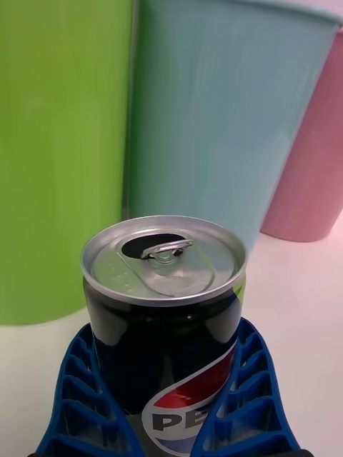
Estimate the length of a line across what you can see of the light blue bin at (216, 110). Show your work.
Real size ≈ 13.2 cm
Opposite edges: (134, 88), (295, 133)
Size in pixels = √((295 - 134)² + (133 - 88)²) = 167 px
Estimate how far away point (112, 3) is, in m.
0.139
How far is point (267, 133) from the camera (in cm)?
20.6
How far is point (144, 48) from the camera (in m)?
0.195
